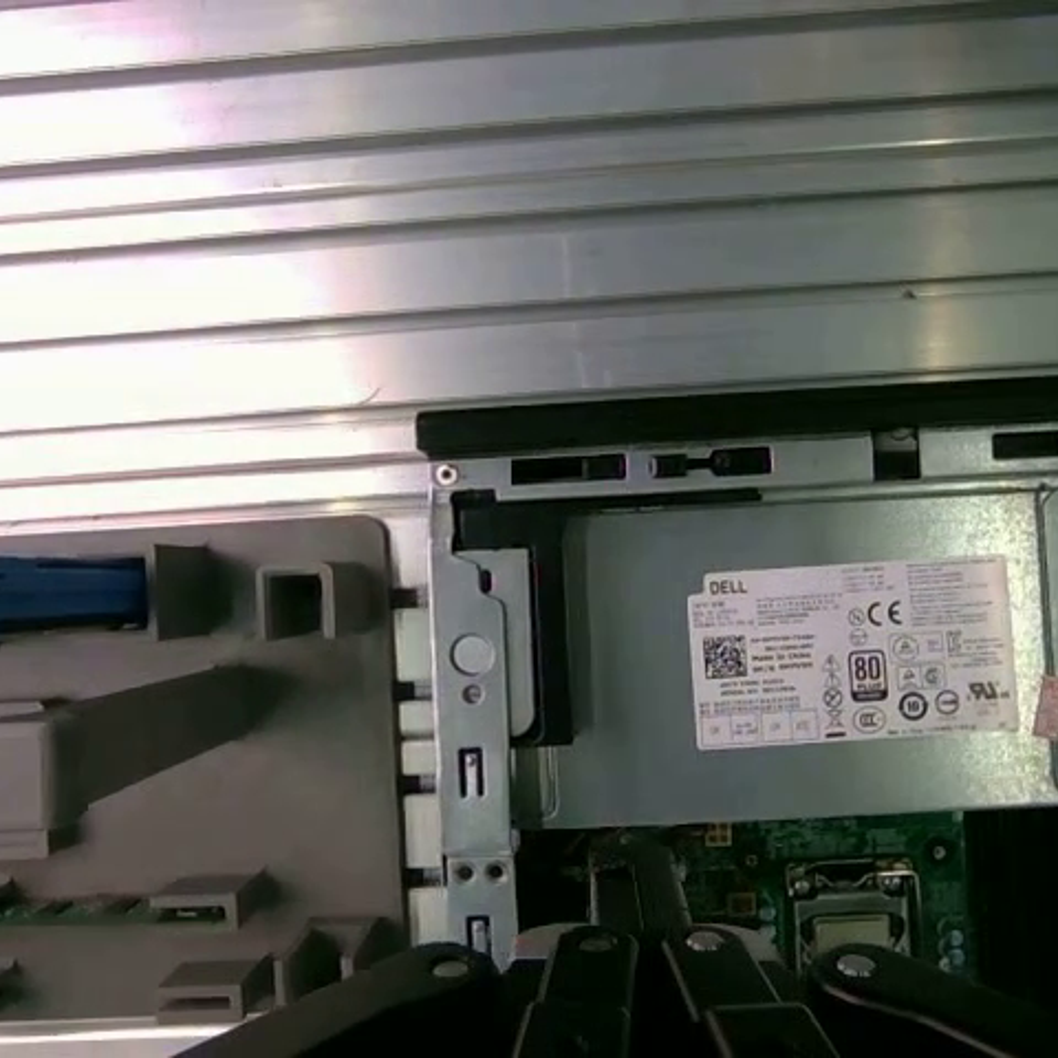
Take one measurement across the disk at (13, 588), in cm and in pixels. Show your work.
Real span ≈ 2.4 cm
Opposite edges: (13, 556), (13, 633)
Span in pixels = 633 − 556 = 77 px
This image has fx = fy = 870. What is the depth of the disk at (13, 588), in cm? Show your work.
Distance = focal length × real span / span in pixels = 870 × 2.4 / 77 = 27.1 cm
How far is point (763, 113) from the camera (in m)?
0.37
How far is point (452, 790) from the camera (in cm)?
19.7
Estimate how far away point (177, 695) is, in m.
0.32
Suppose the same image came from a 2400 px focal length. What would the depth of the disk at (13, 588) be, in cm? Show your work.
Distance = focal length × real span / span in pixels = 2400 × 2.4 / 77 = 74.8 cm
